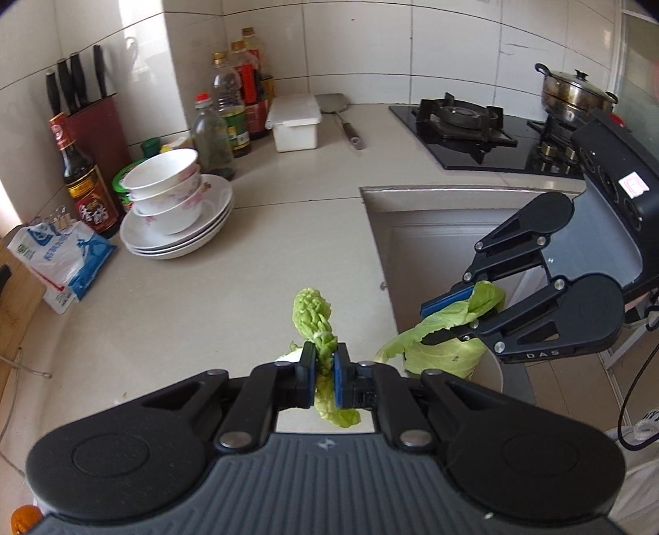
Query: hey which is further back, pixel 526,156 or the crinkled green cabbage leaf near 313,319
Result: pixel 526,156
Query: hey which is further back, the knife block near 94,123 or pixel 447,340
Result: knife block near 94,123
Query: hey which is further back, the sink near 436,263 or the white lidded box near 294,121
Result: sink
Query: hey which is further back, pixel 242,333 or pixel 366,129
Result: pixel 366,129
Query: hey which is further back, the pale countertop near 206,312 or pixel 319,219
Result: pixel 319,219
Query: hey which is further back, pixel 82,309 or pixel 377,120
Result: pixel 377,120
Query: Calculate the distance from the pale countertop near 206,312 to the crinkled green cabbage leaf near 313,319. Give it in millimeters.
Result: 205
